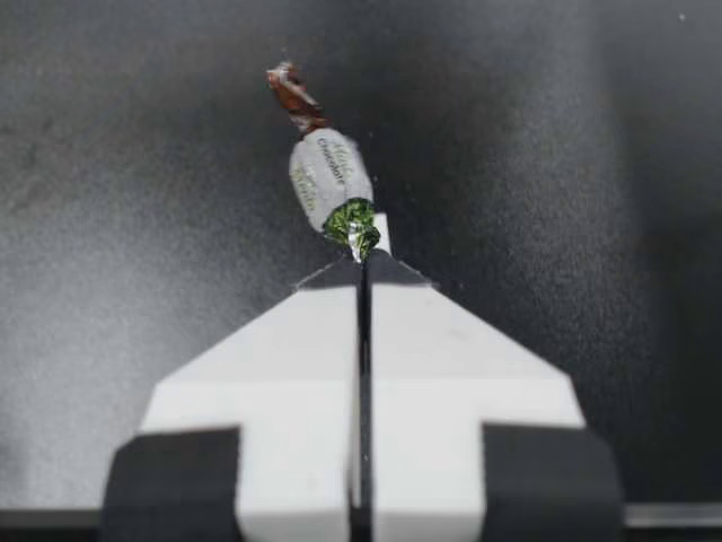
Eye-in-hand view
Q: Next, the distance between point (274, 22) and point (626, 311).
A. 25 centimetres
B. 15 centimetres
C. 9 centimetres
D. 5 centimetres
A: A. 25 centimetres
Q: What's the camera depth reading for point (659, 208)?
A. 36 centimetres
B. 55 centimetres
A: A. 36 centimetres
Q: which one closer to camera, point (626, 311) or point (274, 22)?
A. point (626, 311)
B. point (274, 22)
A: A. point (626, 311)
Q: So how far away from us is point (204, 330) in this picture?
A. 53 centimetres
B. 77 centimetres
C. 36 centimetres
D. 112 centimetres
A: C. 36 centimetres
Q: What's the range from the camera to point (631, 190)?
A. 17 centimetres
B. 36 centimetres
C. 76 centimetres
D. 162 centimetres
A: B. 36 centimetres
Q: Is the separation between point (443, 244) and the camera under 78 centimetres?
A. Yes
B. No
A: A. Yes
